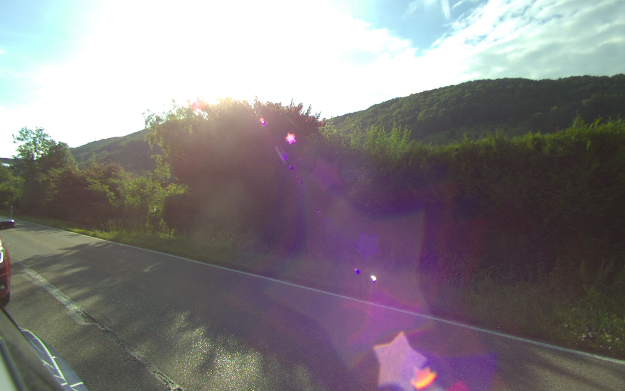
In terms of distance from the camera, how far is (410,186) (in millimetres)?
9179

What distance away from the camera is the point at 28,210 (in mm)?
46206

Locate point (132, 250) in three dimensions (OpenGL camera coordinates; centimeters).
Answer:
(-535, -167, -992)

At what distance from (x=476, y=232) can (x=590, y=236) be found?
2.24m

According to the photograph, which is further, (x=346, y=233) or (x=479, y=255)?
(x=346, y=233)

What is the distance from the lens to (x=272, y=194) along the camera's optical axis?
1282 cm

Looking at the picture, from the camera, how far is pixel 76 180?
23.6m

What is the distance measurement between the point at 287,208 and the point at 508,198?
7367 mm

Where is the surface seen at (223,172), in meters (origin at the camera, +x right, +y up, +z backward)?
(-3.70, 0.92, -14.27)

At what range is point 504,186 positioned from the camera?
7.87m

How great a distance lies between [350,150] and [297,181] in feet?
8.67

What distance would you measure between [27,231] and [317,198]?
51.9 ft

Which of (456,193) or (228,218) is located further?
(228,218)

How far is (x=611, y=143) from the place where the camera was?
676 centimetres

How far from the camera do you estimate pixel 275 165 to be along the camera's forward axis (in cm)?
1349

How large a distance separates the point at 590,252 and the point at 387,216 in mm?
4777

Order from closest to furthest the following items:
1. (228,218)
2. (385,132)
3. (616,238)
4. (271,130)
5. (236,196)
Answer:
(616,238)
(385,132)
(271,130)
(236,196)
(228,218)

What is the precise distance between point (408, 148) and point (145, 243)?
29.4ft

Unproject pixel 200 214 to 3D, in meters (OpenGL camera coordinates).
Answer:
(-4.67, -0.85, -14.17)

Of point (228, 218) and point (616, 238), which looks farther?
point (228, 218)

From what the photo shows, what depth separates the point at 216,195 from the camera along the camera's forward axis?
1333 centimetres

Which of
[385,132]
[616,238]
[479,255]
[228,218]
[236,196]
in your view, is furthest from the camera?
[228,218]

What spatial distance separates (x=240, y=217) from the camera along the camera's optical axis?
1493 cm
